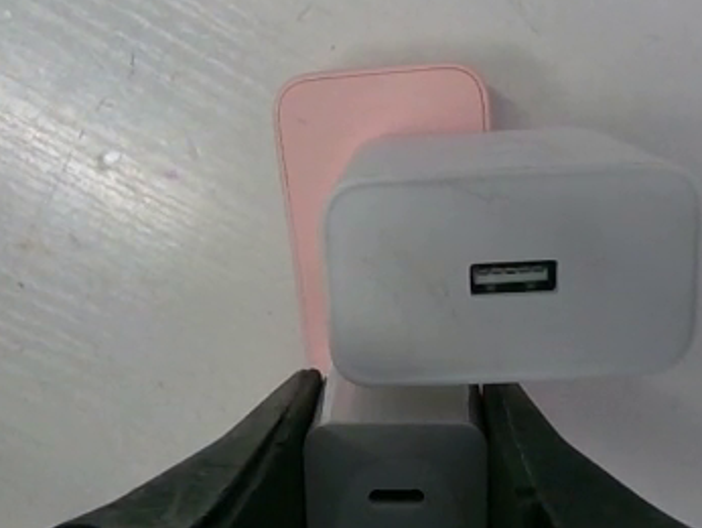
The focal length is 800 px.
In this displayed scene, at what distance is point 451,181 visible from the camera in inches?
4.30

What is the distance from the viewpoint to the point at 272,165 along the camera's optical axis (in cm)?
19.3

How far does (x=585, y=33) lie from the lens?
17.9cm

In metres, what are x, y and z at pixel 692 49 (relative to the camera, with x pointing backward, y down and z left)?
(-0.178, -0.049, -0.078)

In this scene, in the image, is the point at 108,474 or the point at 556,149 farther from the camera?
the point at 108,474

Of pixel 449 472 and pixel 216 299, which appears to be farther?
pixel 216 299

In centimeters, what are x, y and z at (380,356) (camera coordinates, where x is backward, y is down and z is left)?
(-11.5, 1.3, -0.4)

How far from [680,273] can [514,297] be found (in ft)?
0.08

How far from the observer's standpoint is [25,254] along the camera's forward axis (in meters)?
0.20

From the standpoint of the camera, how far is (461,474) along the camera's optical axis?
12.1 cm

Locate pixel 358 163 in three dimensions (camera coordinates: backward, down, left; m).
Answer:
(-0.129, -0.016, -0.001)

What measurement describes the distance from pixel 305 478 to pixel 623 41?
4.80 inches

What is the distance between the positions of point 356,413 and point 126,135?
10.3cm

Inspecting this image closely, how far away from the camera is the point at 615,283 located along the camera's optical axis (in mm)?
110

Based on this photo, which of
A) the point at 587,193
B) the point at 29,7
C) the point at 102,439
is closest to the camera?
the point at 587,193

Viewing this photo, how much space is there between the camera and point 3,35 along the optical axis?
19.0 centimetres

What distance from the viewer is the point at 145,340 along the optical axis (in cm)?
20.8

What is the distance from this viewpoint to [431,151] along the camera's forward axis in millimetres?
132

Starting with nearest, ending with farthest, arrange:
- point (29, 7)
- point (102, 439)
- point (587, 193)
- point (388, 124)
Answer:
point (587, 193) → point (388, 124) → point (29, 7) → point (102, 439)

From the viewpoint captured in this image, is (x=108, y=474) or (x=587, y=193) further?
(x=108, y=474)

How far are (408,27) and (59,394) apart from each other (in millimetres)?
129

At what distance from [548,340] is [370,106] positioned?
0.225ft

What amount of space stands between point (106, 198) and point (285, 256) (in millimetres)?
45
